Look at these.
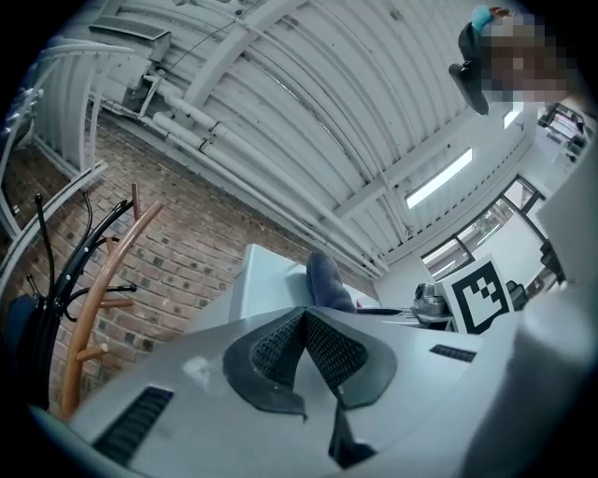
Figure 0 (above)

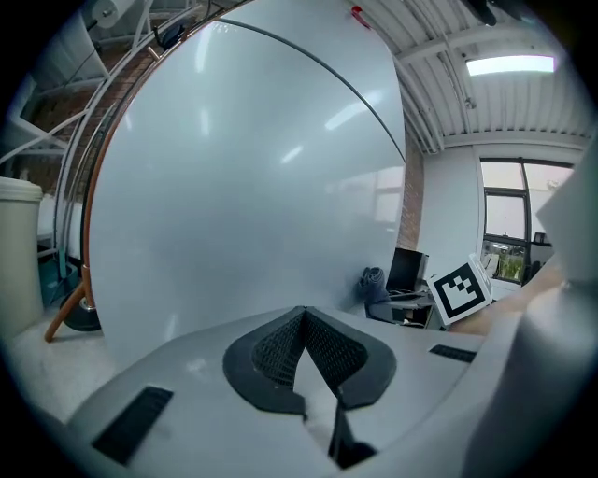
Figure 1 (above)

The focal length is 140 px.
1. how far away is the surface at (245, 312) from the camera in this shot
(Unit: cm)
approximately 13 cm
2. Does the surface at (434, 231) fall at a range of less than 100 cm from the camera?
nope
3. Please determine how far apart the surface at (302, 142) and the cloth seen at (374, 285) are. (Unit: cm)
approximately 25 cm
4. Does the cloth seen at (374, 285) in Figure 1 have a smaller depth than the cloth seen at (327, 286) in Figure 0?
nope
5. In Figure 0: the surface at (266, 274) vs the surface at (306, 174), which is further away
the surface at (306, 174)
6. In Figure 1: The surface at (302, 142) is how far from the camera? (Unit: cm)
approximately 13 cm
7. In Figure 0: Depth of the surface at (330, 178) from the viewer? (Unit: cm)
approximately 152 cm
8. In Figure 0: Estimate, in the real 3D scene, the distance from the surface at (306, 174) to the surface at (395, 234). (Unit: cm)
approximately 210 cm
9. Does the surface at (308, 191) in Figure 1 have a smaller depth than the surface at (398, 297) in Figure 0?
yep
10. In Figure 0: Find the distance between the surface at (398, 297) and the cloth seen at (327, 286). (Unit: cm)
approximately 308 cm
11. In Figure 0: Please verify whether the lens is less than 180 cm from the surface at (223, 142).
yep
